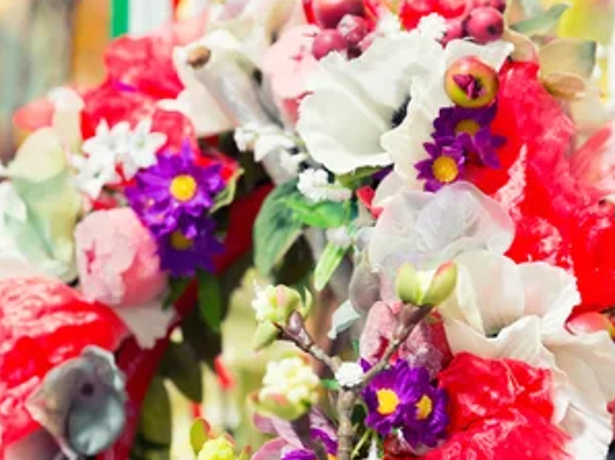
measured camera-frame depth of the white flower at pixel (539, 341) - 0.754 meters.
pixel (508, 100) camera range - 0.794 meters.
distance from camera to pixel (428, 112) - 0.786 meters.
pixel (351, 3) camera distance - 0.843 meters.
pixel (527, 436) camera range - 0.757 meters.
